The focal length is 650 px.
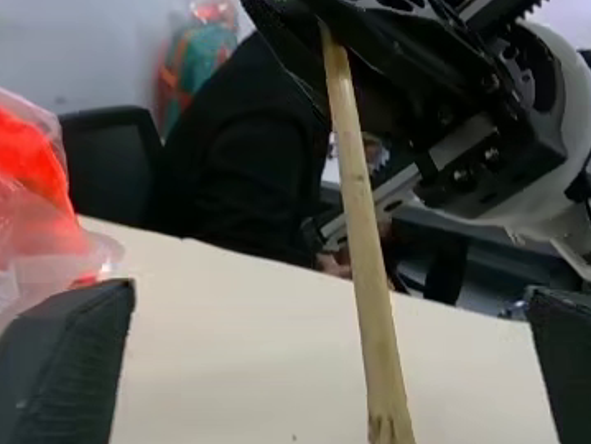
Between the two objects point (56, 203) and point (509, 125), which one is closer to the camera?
point (509, 125)

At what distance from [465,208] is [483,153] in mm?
21

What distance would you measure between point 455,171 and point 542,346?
0.096 meters

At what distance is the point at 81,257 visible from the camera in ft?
1.749

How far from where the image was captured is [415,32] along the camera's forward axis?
0.147 meters

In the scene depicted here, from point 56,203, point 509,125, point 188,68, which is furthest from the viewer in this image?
point 188,68

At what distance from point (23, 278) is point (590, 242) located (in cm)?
39.7

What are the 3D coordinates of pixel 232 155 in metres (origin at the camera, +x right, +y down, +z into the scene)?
(-0.094, -0.095, 0.946)

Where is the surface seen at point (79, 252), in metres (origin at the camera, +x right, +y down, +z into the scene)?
(-0.180, 0.026, 0.532)

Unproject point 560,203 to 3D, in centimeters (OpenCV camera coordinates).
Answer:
(9.5, -0.7, 23.6)

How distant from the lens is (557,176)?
21.2cm

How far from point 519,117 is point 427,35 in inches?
1.74

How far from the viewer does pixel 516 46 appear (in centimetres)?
19.3

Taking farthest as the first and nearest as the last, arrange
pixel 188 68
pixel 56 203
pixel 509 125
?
1. pixel 188 68
2. pixel 56 203
3. pixel 509 125

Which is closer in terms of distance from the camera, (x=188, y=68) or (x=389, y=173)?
(x=389, y=173)

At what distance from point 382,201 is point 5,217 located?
0.364m

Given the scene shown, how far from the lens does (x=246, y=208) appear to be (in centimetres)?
94.9

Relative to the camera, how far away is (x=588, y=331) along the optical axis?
0.084m

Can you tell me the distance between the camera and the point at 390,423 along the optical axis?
0.297 feet

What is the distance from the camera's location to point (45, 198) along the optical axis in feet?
1.621

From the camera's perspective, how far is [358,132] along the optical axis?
0.415ft

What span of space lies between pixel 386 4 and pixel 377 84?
2.3 cm

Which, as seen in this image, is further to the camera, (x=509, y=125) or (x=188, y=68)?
(x=188, y=68)
